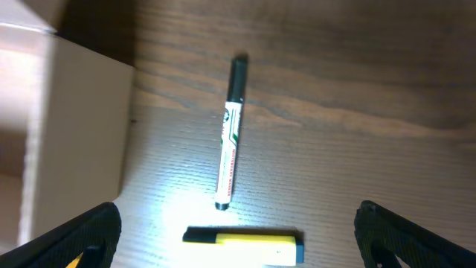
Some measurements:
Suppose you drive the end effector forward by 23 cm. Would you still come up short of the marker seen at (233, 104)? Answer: no
